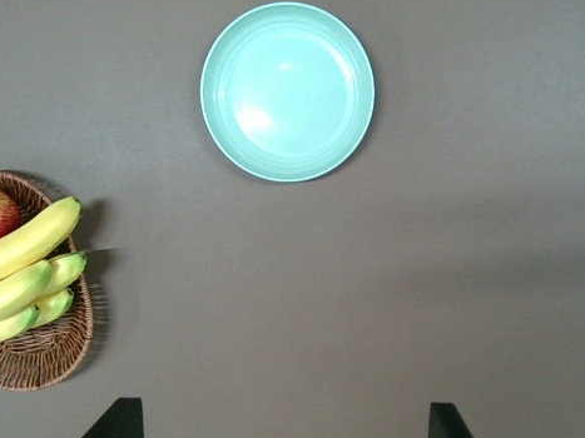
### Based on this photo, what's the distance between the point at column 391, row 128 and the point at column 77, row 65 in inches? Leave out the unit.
15.0

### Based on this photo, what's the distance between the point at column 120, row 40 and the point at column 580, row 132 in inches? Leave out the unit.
21.9

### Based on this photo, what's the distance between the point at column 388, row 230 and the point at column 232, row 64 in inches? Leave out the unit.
10.7

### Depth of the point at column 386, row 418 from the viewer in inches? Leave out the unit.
24.6

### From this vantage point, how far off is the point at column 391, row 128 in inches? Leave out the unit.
22.9

